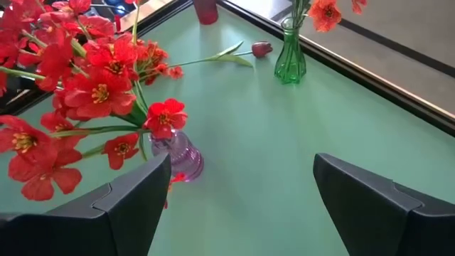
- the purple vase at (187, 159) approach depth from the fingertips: 0.24 meters.
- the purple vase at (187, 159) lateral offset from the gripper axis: Left 0.07 meters.
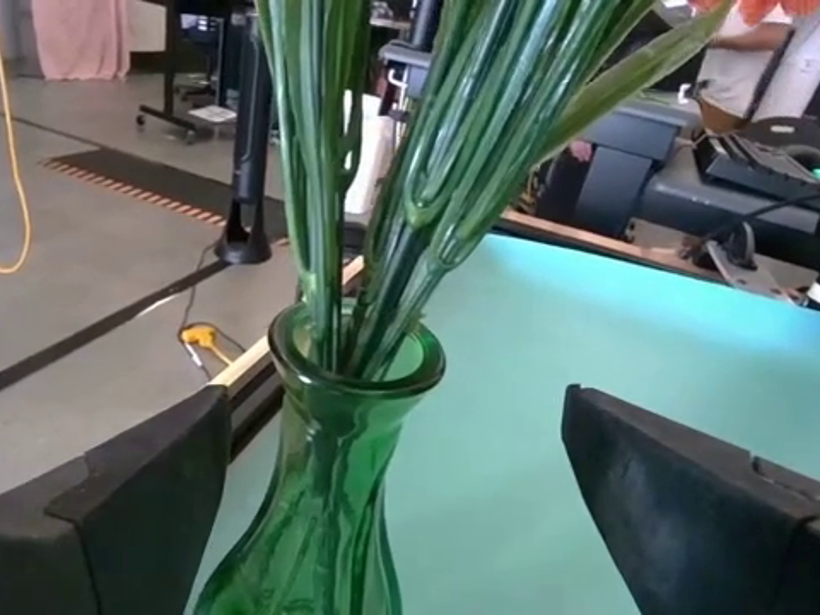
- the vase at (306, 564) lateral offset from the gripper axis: Left 0.02 meters.
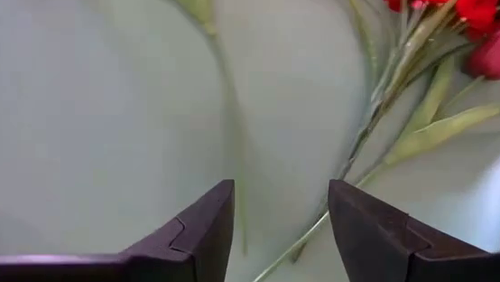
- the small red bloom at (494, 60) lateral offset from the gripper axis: Right 0.18 meters.
